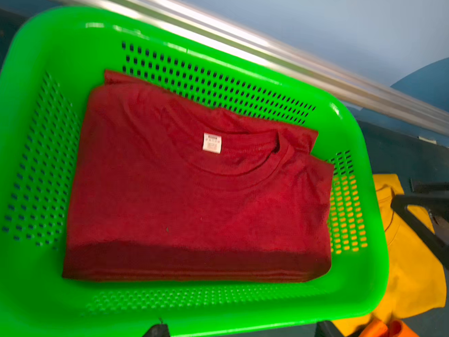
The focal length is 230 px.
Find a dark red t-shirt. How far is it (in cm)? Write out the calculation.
Position in the image: (197, 200)
Edges: (75, 173), (330, 194)
Apparent size = √((330 − 75)² + (194 − 173)²) = 256 px
True size ≈ 29.9 cm
Distance from the camera = focal length × true size / apparent size = 230 × 29.9 / 256 = 26.9 cm
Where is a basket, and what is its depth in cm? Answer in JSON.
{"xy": [10, 292], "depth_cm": 14.1}
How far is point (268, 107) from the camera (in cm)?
30.8
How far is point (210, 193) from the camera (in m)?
0.27
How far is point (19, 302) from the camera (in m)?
0.14
